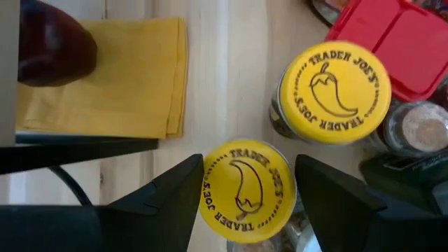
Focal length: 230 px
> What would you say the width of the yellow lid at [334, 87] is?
about 4.8 cm
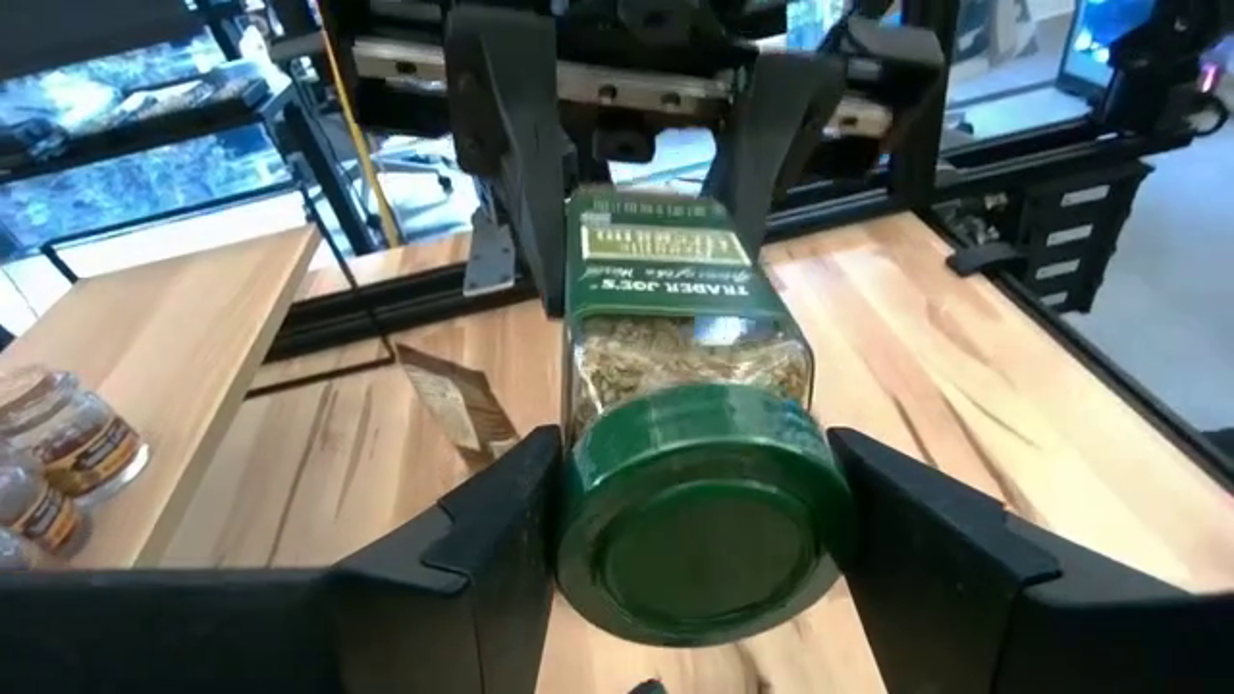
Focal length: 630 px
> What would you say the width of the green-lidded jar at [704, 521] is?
about 4.0 cm
